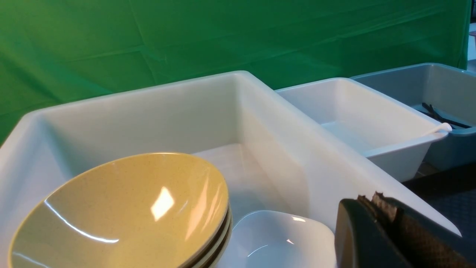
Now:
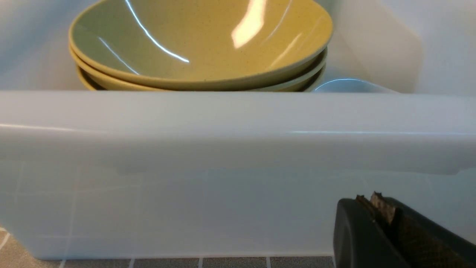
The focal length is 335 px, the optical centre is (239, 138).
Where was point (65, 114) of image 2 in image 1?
out of view
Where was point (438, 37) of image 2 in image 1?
[310, 170]
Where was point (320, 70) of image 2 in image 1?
[226, 232]
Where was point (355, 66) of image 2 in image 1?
[264, 183]
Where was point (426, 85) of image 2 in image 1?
[314, 206]
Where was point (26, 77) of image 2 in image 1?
out of view
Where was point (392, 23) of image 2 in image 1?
[279, 152]
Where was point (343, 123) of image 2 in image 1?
out of view
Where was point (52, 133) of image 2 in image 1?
out of view
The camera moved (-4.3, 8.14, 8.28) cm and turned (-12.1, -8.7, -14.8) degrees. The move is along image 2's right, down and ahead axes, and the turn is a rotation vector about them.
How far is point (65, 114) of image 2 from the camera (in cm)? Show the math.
In image 1: out of view, so can't triangulate
Depth ≈ 13.8 cm
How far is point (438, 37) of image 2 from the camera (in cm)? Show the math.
In image 1: (310, 170)
Lens distortion: small
Corrected for the turn = (310, 170) rotated by (12.1, 8.7, 14.8) degrees = (363, 124)
Disparity in y = 124 - 37 = 87 px
Pixels from centre = 124 - 138 = -14 px
Depth = (focal length × move down - pixels from centre × move ahead) / disparity = (335 × 8.14 - (-14) × 8.28) / 87 = (2726.9 - (-115.92)) / 87 = 2842.82 / 87 = 32.7 cm
